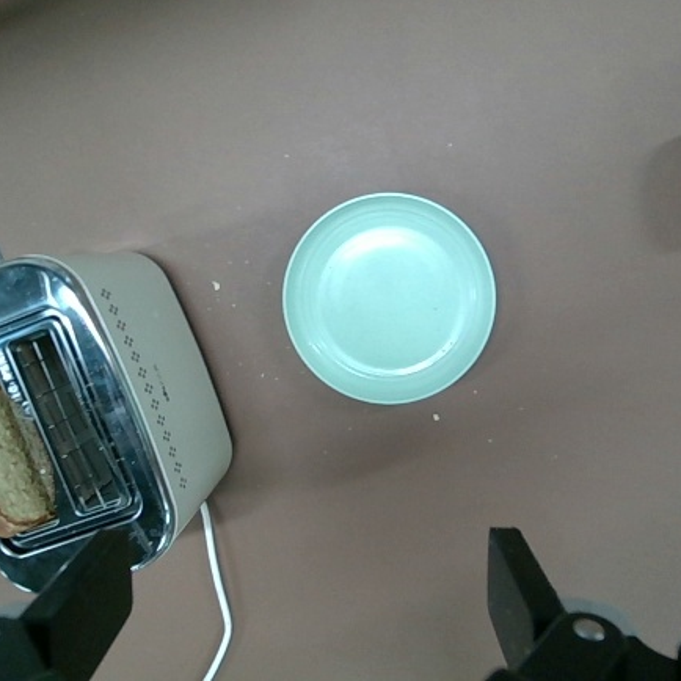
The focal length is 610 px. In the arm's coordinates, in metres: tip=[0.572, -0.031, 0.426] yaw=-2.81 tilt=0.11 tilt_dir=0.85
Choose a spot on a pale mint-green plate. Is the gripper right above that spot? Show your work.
Pale mint-green plate: pixel (388, 289)
Spot straight below the gripper: (383, 311)
Gap right in the picture ≈ 0.005 m
Gap up in the picture ≈ 0.021 m
Picture right, in the arm's axes = (cos(yaw), sin(yaw)) = (cos(-2.81), sin(-2.81)) = (-0.946, -0.326)
Picture up, in the arm's axes = (-sin(yaw), cos(yaw)) = (0.326, -0.946)
Move = gap right * picture right + gap up * picture up = 0.005 * (-0.946, -0.326) + 0.021 * (0.326, -0.946) = (0.002, -0.021) m
Target = tip + move = (0.572, -0.031) + (0.002, -0.021) = (0.574, -0.052) m
Length of the move = sqrt(0.002^2 + (-0.021)^2) = 0.021 m
Lined up (within 0.02 m)? 0.021 >= 0.02, so no
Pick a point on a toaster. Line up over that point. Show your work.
Toaster: pixel (85, 339)
Spot straight below the gripper: (383, 311)
Gap right in the picture ≈ -0.205 m
Gap up in the picture ≈ 0.007 m (measured parallel to the ground, though from here the point appears below the landing spot)
Picture right, in the arm's axes = (cos(yaw), sin(yaw)) = (cos(-2.81), sin(-2.81)) = (-0.946, -0.326)
Picture up, in the arm's axes = (-sin(yaw), cos(yaw)) = (0.326, -0.946)
Move = gap right * picture right + gap up * picture up = -0.205 * (-0.946, -0.326) + 0.007 * (0.326, -0.946) = (0.196, 0.060) m
Target = tip + move = (0.572, -0.031) + (0.196, 0.060) = (0.768, 0.029) m
Length of the move = sqrt(0.196^2 + 0.060^2) = 0.205 m
Already lined up (within 0.02 m)? 0.205 >= 0.02, so no
